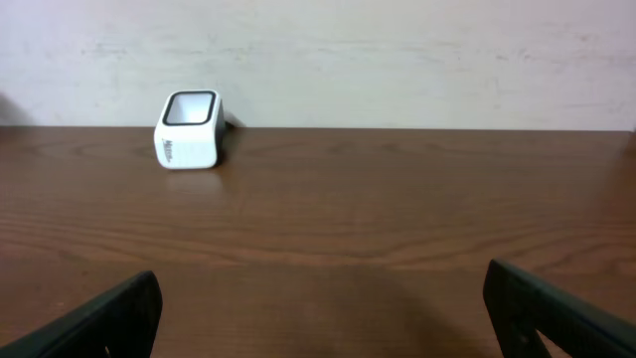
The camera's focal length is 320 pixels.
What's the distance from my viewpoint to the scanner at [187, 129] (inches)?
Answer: It's about 17.8 inches away.
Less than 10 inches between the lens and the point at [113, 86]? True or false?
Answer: false
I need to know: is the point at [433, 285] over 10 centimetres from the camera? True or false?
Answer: true
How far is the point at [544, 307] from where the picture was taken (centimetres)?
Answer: The point at [544, 307] sits about 7.0 centimetres away.
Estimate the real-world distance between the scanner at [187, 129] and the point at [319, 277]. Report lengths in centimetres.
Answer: It's about 28.6 centimetres.
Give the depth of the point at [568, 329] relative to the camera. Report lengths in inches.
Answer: The depth is 2.5 inches.
